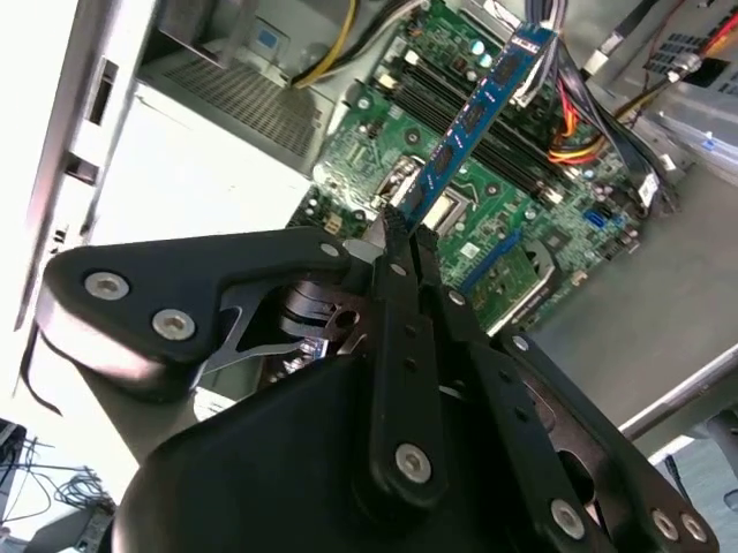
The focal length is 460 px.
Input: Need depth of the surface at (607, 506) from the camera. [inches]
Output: around 3.4 in
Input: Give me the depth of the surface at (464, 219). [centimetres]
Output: around 36.5 cm
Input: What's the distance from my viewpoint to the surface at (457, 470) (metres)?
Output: around 0.075 m
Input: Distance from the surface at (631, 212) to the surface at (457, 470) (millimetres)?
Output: around 323 mm
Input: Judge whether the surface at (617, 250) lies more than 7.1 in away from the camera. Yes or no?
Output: yes
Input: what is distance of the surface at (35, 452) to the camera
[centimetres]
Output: around 179.8 cm
